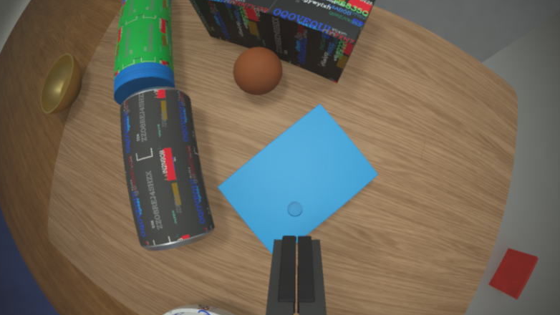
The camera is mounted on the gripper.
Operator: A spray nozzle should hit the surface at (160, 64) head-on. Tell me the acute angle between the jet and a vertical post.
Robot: 65 deg
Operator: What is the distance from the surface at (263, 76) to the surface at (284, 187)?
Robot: 8.9 centimeters
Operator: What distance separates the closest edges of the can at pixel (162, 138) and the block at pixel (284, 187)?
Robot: 1.1 centimeters
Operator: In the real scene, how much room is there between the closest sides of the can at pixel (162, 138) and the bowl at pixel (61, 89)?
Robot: 13.2 centimeters
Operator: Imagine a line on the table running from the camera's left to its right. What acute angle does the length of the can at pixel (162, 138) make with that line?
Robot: 77 deg
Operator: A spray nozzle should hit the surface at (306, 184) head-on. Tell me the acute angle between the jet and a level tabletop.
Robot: 90 deg
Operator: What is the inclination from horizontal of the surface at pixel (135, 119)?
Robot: 1 deg
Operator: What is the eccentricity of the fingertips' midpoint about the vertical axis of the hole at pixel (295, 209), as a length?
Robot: 1.0 centimeters
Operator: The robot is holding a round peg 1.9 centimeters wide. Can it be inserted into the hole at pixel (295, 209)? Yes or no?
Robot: no
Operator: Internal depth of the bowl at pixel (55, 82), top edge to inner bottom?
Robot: 2.9 centimeters
